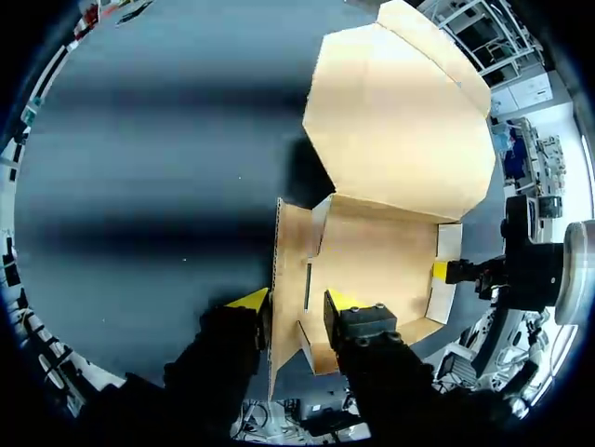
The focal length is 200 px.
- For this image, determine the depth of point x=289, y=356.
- Roughly 16.1 centimeters
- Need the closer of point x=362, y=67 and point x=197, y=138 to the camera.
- Point x=362, y=67
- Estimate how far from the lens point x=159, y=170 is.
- Roughly 13.5 centimeters
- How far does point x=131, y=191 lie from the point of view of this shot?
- Roughly 12.7 centimeters
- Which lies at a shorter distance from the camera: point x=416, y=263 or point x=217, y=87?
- Point x=217, y=87
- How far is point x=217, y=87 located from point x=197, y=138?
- Roughly 5.9 centimeters
